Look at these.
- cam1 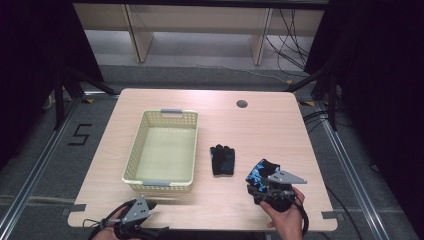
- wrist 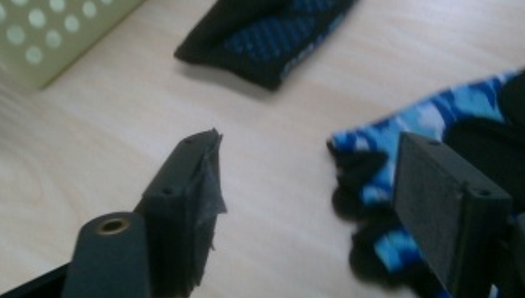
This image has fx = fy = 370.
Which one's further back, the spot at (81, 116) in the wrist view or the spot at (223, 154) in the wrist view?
The spot at (81, 116) in the wrist view.

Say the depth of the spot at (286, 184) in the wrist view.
About 17.4cm.

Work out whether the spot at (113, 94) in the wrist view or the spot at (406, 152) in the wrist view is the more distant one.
The spot at (113, 94) in the wrist view.

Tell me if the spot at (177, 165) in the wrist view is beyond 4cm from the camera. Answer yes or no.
Yes.

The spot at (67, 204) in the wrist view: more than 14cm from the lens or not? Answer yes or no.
Yes.

